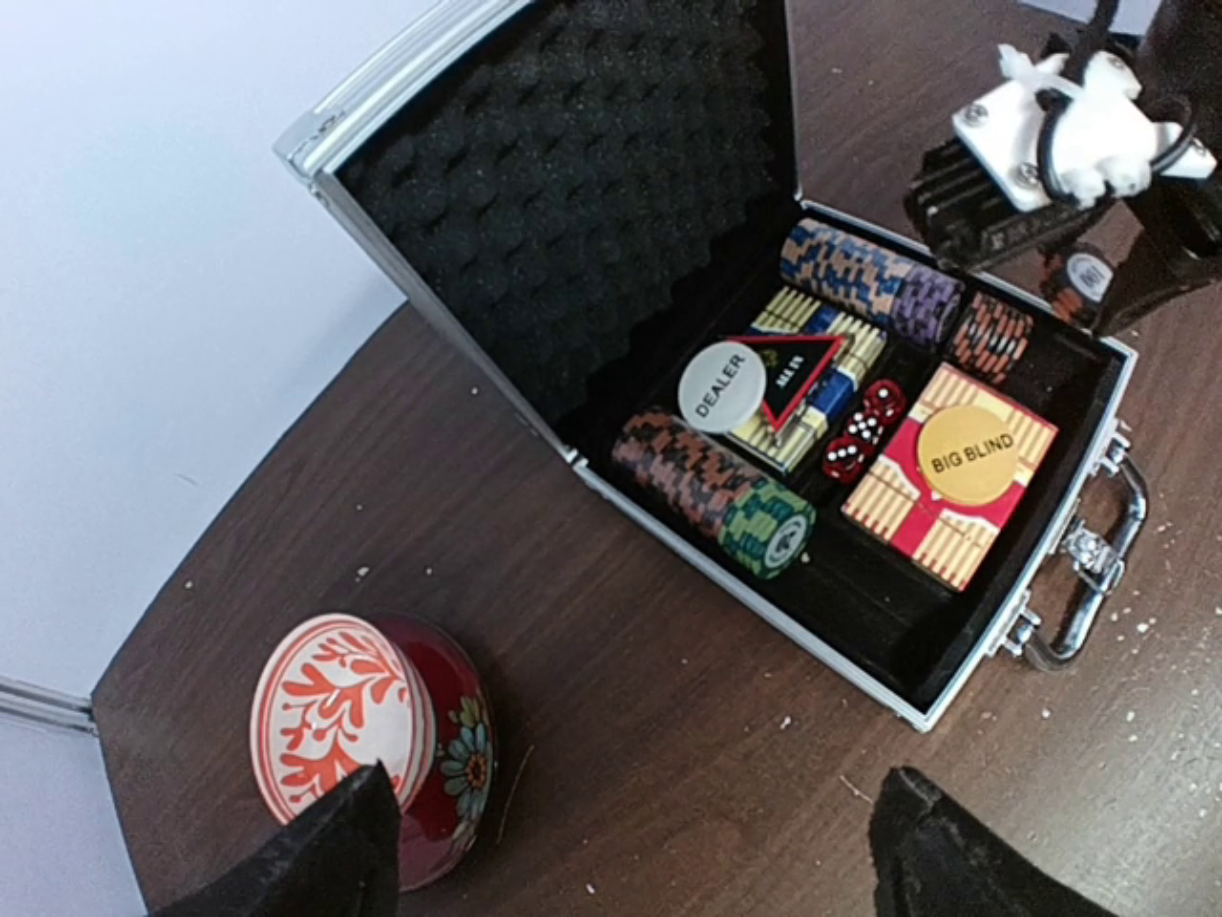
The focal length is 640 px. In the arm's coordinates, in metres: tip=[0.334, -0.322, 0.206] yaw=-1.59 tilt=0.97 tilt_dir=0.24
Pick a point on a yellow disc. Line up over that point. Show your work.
Yellow disc: pixel (965, 447)
Where the gripper would land: (784, 797)
Offset right in the picture ≈ 0.098 m
Offset up in the picture ≈ 0.137 m
Picture right, in the arm's axes = (cos(yaw), sin(yaw)) = (cos(-1.59), sin(-1.59)) = (-0.019, -1.000)
Picture up, in the arm's axes = (-sin(yaw), cos(yaw)) = (1.000, -0.019)
Move = offset right × picture right + offset up × picture up = 0.098 × (-0.019, -1.000) + 0.137 × (1.000, -0.019) = (0.135, -0.101) m
Target = tip + move = (0.334, -0.322) + (0.135, -0.101) = (0.469, -0.423) m
Length of the move = √(0.135² + (-0.101)²) = 0.169 m
Lined up before the move (within 0.02 m)? 0.169 ≥ 0.02, so no
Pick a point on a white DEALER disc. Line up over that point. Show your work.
White DEALER disc: pixel (722, 383)
Where the gripper would land: (784, 797)
Offset right in the picture ≈ -0.009 m
Offset up in the picture ≈ 0.188 m
Picture right, in the arm's axes = (cos(yaw), sin(yaw)) = (cos(-1.59), sin(-1.59)) = (-0.019, -1.000)
Picture up, in the arm's axes = (-sin(yaw), cos(yaw)) = (1.000, -0.019)
Move = offset right × picture right + offset up × picture up = -0.009 × (-0.019, -1.000) + 0.188 × (1.000, -0.019) = (0.188, 0.005) m
Target = tip + move = (0.334, -0.322) + (0.188, 0.005) = (0.522, -0.317) m
Length of the move = √(0.188² + 0.005²) = 0.188 m
Lined up before the move (within 0.02 m)? 0.188 ≥ 0.02, so no
